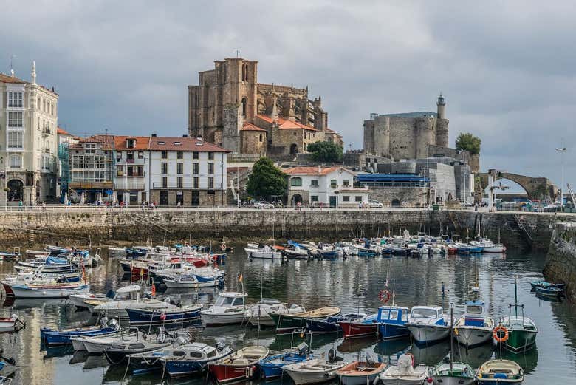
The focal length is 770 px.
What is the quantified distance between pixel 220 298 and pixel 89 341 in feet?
28.5

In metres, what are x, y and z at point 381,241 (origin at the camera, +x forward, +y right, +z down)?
(76.00, 9.18, 4.79)

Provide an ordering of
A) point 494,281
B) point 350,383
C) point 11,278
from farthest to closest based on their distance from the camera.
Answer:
point 494,281 > point 11,278 > point 350,383

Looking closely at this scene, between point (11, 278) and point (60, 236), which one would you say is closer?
point (11, 278)

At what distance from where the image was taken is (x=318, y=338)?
36.5 m

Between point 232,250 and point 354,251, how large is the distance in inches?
446

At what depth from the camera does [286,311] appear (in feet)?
127

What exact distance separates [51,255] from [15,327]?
24.6m

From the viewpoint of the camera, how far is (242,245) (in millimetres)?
77000

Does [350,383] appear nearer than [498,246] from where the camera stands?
Yes

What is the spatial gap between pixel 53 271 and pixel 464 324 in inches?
1126

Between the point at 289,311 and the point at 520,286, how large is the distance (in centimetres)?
2071

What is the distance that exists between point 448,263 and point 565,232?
14.4 meters

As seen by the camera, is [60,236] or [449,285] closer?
[449,285]

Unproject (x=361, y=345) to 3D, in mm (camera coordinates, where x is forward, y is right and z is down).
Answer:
(35062, 3331, 6930)

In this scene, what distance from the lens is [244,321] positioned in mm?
39094

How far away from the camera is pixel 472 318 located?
35625 mm

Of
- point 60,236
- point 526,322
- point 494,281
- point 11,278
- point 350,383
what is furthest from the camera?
point 60,236

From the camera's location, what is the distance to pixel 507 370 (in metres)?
29.0

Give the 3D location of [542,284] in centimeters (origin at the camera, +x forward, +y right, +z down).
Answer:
(4809, 1582, 574)

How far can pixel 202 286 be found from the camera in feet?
167

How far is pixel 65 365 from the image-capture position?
31.6m

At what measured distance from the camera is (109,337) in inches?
1323
